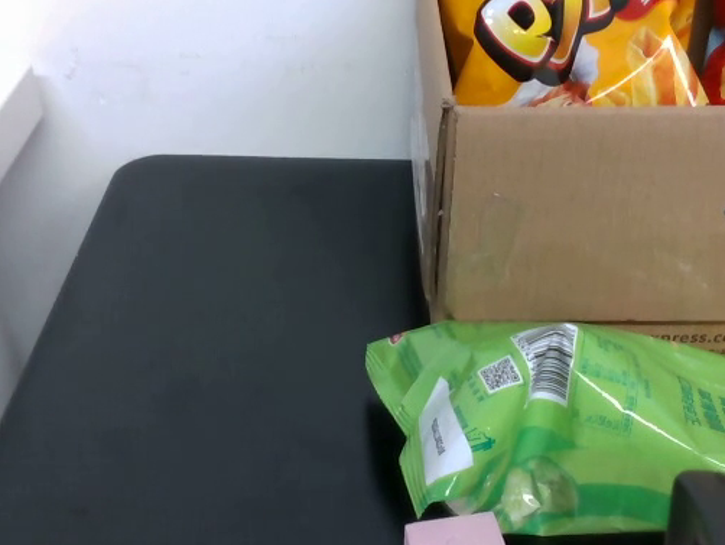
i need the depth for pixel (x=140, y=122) 60.8 centimeters
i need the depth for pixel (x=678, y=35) 46.2 centimeters
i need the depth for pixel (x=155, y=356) 43.9 centimeters
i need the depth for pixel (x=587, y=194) 37.0 centimeters
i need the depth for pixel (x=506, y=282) 39.6 centimeters
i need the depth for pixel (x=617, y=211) 37.6 centimeters
